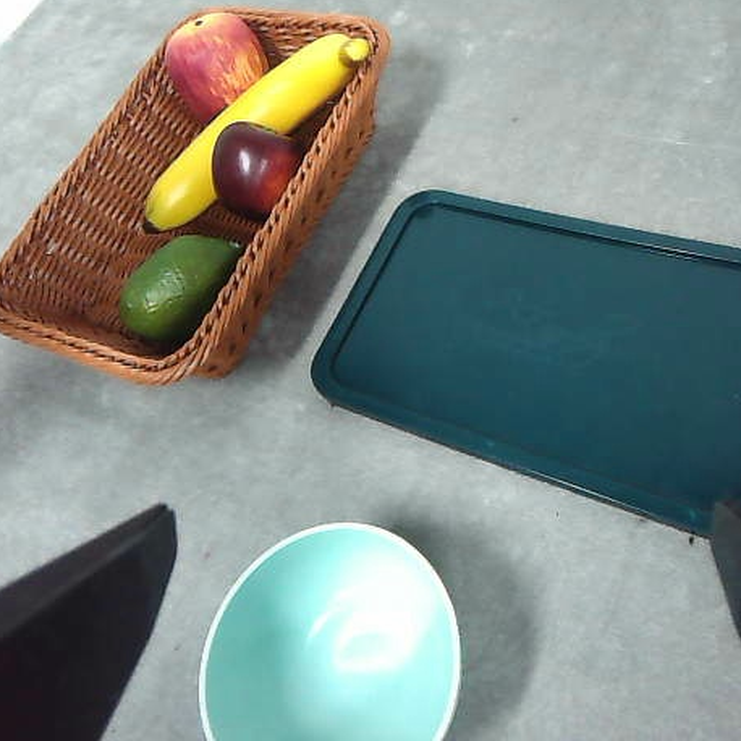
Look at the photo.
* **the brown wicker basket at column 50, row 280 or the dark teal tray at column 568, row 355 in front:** dark teal tray
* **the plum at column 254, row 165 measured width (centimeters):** 5
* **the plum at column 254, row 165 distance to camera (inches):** 18
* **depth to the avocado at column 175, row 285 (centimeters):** 44
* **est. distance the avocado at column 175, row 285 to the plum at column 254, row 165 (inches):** 4
